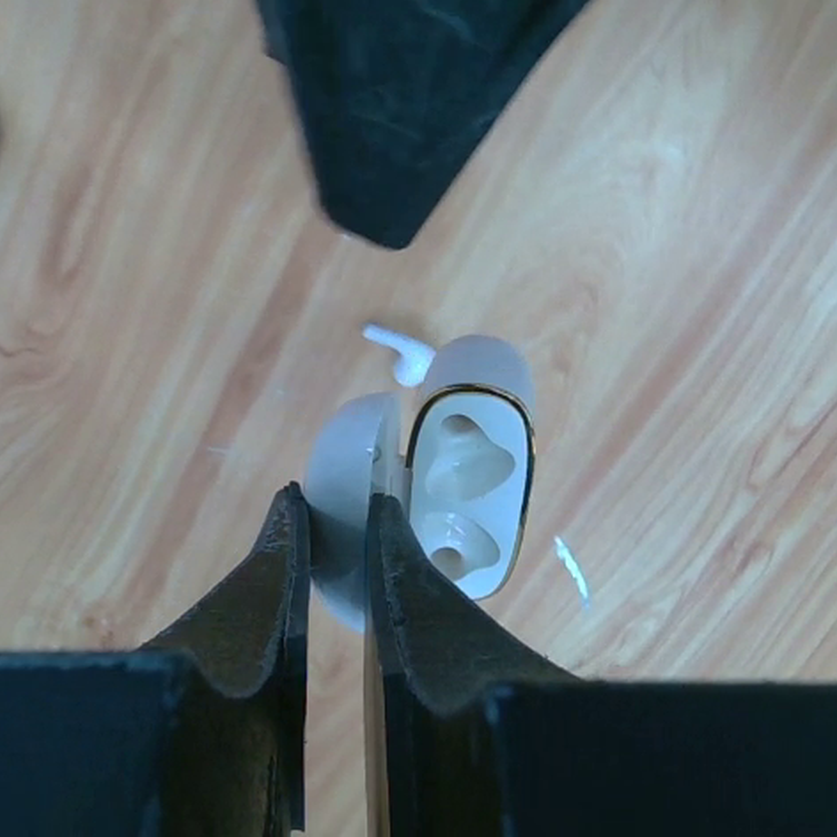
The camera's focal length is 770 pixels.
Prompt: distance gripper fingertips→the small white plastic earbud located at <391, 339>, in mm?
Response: 155mm

